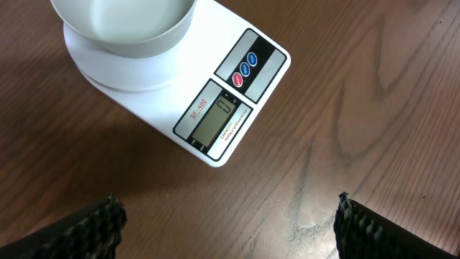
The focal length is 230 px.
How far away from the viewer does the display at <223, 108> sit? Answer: Roughly 24.1 cm.
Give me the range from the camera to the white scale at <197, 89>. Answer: About 23.8 cm from the camera.
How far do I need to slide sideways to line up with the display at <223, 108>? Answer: Close to 0.9 cm to the left.
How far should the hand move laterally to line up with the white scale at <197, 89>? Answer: Around 3.5 cm to the left.
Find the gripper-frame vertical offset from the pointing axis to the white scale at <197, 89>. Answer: That's 0.4 cm up, gripper frame.
